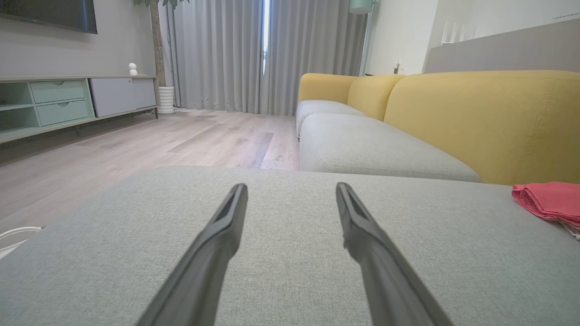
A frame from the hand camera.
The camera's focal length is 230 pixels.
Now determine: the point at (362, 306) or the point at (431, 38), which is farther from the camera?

The point at (431, 38)

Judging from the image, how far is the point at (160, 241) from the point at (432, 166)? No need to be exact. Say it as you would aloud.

Thirty inches

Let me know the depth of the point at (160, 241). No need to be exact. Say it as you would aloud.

Ten inches

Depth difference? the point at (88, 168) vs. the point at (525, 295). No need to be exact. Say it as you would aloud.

Forty-three inches

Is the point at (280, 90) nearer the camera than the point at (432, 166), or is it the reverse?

The point at (432, 166)

